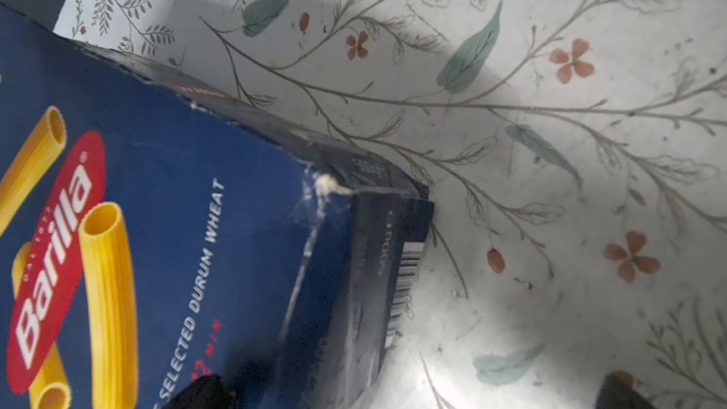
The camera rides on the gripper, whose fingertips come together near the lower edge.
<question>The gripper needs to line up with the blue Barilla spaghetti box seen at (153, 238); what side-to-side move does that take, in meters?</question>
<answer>left 0.071</answer>
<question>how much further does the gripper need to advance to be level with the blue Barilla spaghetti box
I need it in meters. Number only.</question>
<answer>0.026</answer>
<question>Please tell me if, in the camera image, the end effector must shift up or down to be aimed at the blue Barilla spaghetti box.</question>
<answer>up</answer>
